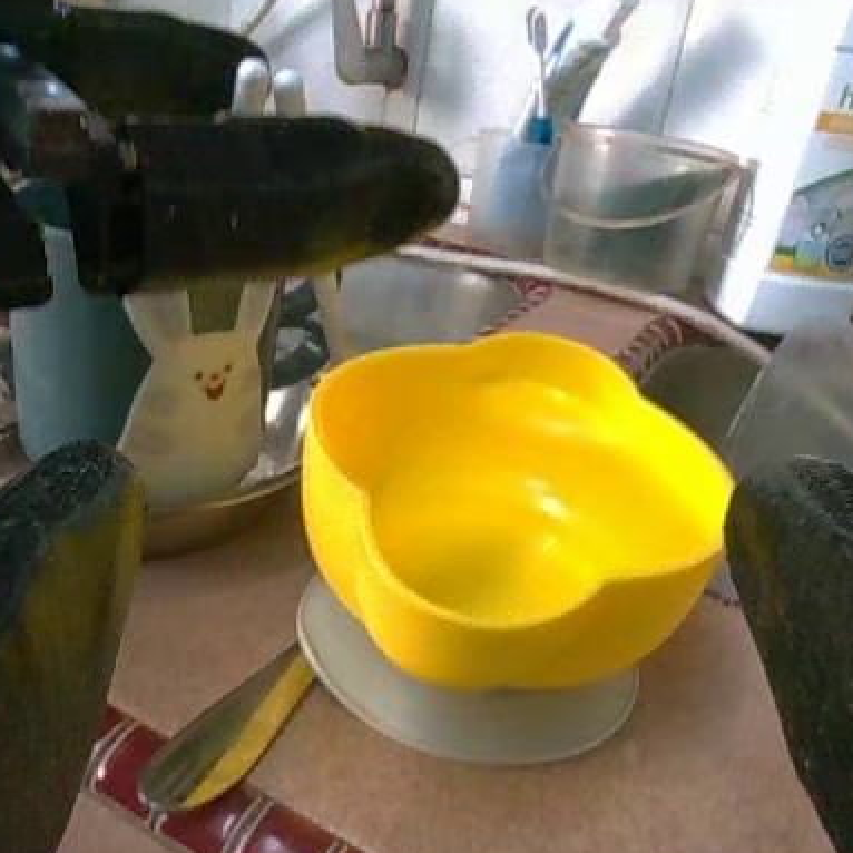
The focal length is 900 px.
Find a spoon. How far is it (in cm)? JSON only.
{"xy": [230, 729], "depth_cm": 21.9}
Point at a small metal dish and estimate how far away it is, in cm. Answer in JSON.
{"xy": [210, 506], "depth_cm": 26.0}
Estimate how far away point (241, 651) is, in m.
0.25
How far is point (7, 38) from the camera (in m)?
0.14
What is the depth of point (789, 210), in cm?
51.5
